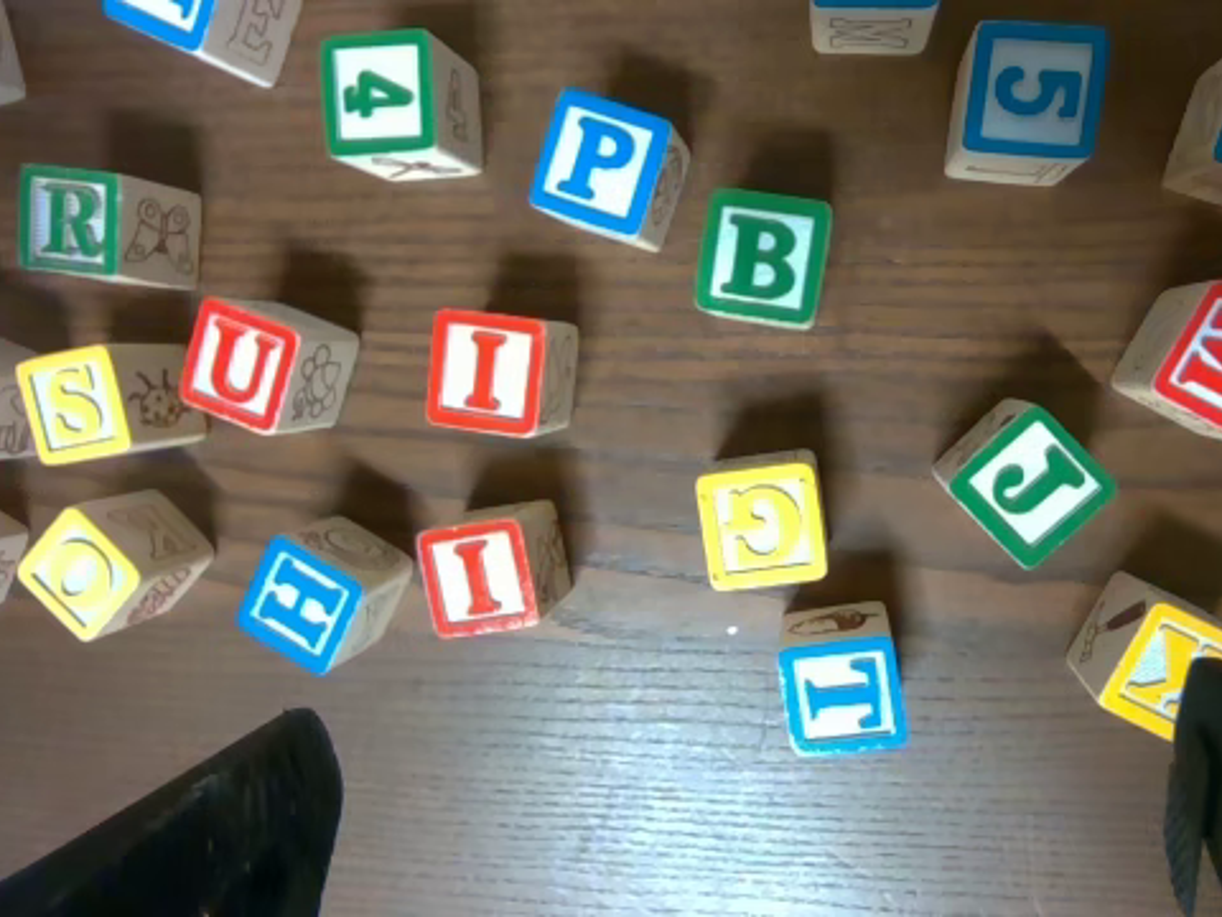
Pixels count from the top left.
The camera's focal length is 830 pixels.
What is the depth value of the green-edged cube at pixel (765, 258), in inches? 7.9 inches
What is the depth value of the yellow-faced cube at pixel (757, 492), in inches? 8.2 inches
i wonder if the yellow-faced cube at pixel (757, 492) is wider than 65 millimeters Nope
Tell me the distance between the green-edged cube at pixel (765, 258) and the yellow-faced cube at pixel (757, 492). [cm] 5.8 centimeters
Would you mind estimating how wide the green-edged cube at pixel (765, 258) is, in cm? 2.9 centimeters
